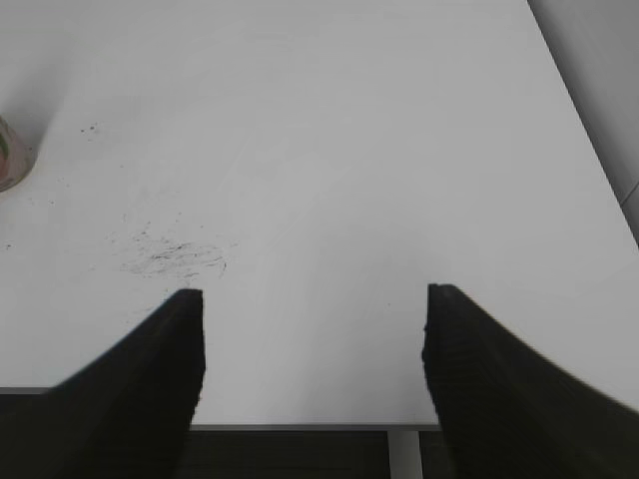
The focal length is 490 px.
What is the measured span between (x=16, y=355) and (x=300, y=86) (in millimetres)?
359

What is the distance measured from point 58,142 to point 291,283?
0.28 metres

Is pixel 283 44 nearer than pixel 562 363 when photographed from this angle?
No

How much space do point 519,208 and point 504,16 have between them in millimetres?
294

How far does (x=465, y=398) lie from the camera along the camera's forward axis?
0.311ft

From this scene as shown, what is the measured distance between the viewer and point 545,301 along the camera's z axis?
1.250ft

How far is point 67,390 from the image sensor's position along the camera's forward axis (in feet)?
0.25

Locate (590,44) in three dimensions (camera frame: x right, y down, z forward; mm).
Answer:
(281, -185, 517)

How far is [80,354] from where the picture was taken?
36.1 centimetres

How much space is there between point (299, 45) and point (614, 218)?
0.38 metres

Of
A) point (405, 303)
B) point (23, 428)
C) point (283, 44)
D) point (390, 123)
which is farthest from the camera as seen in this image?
point (283, 44)

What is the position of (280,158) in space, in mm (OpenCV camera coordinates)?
(-41, -61, 473)

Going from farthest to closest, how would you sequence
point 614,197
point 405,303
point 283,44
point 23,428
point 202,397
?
1. point 283,44
2. point 614,197
3. point 405,303
4. point 202,397
5. point 23,428

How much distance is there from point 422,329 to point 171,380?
0.974 feet

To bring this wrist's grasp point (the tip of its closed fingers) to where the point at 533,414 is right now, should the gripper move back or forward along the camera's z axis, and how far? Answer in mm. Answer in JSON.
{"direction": "back", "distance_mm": 53}

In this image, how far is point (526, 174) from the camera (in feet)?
1.49

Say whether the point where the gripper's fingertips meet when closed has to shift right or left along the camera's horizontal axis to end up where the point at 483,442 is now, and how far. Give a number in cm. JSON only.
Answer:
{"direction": "right", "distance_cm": 2.9}

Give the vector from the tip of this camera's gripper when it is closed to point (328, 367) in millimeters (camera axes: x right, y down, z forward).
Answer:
(6, 80, 232)

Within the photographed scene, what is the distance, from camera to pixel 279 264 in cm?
40.4

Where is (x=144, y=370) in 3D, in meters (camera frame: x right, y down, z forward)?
(-0.030, 0.025, 0.083)

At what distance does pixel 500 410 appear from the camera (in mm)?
78

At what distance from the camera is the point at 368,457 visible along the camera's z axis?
1.02 metres

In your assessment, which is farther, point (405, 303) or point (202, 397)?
point (405, 303)

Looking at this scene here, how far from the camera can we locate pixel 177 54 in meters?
0.57

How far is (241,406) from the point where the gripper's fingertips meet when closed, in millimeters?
246

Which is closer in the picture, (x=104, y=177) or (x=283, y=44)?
(x=104, y=177)

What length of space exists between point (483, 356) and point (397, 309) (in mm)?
298
